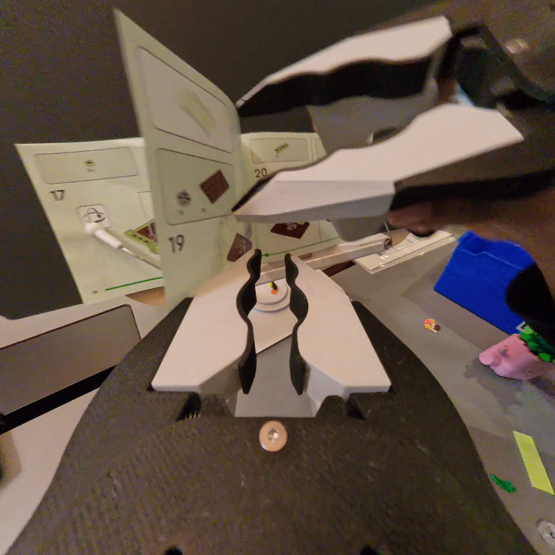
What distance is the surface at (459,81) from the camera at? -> 0.10 meters
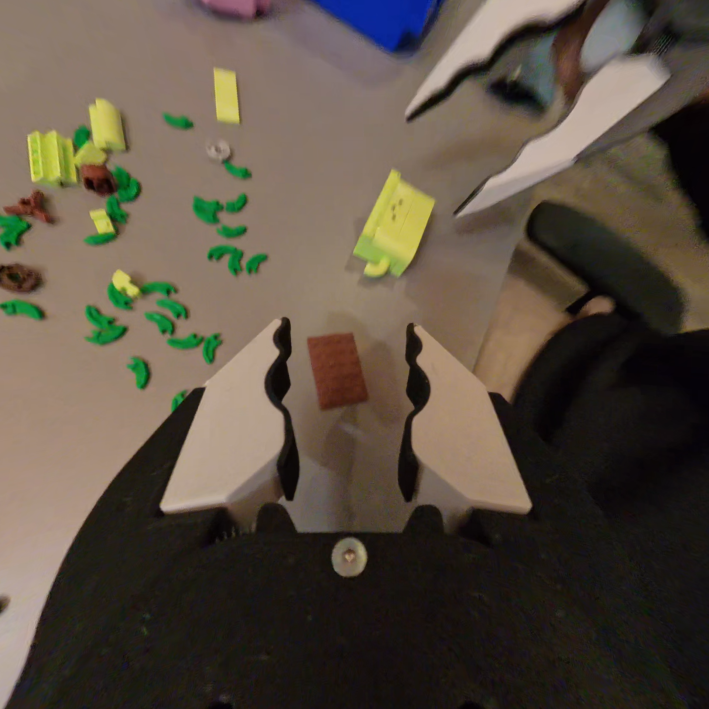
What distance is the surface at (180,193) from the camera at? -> 0.20 meters
